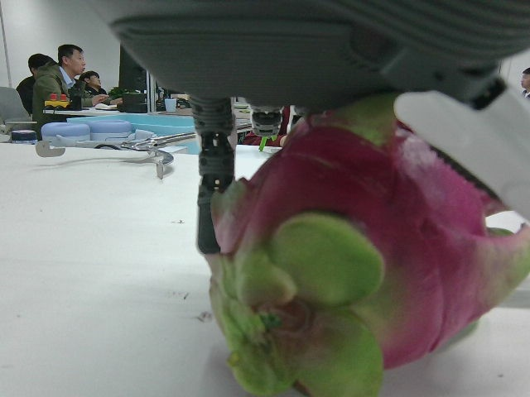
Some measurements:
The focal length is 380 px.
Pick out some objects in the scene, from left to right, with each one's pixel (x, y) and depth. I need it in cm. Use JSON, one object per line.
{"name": "blue plastic container", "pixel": [50, 131], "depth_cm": 71.8}
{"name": "silver metal tool", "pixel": [152, 145], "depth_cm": 57.6}

